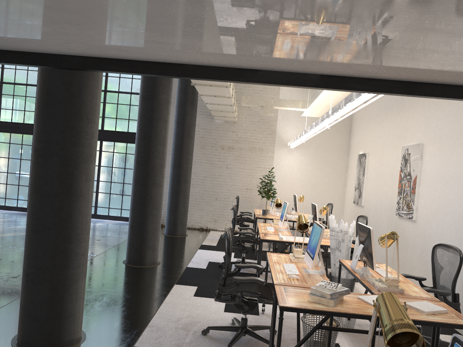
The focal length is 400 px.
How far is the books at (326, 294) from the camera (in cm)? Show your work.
Edge pixels: (309, 292), (350, 293)
Real size ≈ 30.7 cm
Size in pixels = √((350 − 309)² + (293 − 292)²) = 41 px
Distance = focal length × real size / size in pixels = 400 × 30.7 / 41 = 299.5 cm
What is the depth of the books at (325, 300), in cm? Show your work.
Edge pixels: (308, 296), (342, 299)
Real size ≈ 26.5 cm
Size in pixels = √((342 − 308)² + (299 − 296)²) = 34 px
Distance = focal length × real size / size in pixels = 400 × 26.5 / 34 = 311.8 cm
